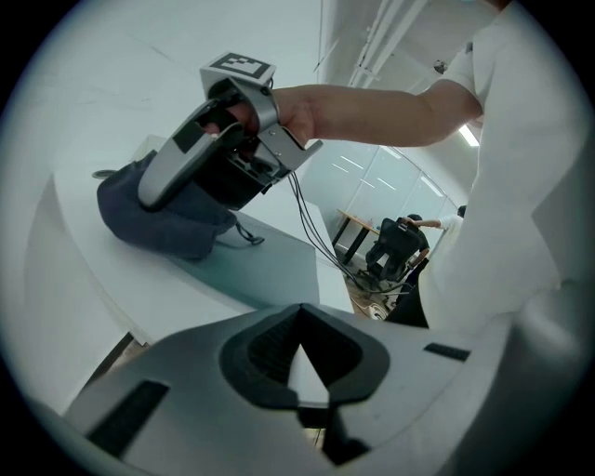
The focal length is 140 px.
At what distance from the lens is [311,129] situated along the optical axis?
0.466ft

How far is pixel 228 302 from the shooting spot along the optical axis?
0.090m

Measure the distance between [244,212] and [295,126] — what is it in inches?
6.55

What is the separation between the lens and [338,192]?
2460mm

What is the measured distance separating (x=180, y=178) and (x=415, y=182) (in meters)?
3.414

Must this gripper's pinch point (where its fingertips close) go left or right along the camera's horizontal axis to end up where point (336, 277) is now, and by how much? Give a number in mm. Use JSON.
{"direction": "right", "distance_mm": 44}

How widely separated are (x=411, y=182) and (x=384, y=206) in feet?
2.542

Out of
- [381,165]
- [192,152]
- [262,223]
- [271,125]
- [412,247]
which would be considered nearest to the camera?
[192,152]

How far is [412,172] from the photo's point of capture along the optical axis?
85.21 inches

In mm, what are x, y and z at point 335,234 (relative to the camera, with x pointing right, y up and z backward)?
(752, 40, -2757)

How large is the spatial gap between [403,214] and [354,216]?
109.9 cm

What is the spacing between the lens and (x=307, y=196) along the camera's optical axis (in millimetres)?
2539

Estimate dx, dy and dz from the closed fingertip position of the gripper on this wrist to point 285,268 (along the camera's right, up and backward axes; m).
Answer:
(-0.021, 0.019, -0.042)

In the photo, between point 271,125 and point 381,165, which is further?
point 381,165

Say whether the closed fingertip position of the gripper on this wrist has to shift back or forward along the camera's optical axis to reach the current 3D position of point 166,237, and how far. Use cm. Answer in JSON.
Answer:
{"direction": "back", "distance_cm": 3.2}

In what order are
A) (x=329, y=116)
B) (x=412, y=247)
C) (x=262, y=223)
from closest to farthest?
(x=329, y=116) < (x=262, y=223) < (x=412, y=247)

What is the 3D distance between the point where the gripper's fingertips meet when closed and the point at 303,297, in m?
0.017

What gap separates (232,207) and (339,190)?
2567 mm

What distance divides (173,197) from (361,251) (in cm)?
301.4

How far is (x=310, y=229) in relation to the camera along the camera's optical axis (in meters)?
0.318

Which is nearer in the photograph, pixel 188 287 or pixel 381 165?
pixel 188 287

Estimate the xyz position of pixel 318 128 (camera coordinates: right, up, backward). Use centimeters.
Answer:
(2.6, 13.4, -14.7)

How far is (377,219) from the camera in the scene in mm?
2576

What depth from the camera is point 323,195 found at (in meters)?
2.505

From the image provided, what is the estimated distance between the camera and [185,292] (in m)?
0.079

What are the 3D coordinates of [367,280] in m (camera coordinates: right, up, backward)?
(1.145, -0.714, -2.102)

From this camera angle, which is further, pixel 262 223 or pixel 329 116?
pixel 262 223
